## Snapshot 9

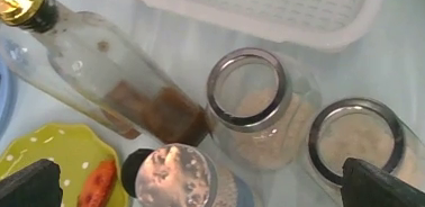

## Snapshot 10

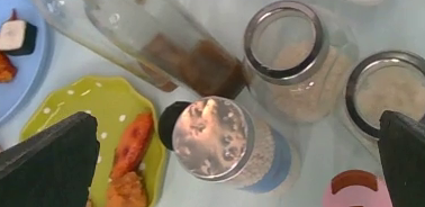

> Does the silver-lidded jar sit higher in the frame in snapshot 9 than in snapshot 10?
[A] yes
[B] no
[B] no
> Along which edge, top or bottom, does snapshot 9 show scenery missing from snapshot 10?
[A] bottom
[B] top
[B] top
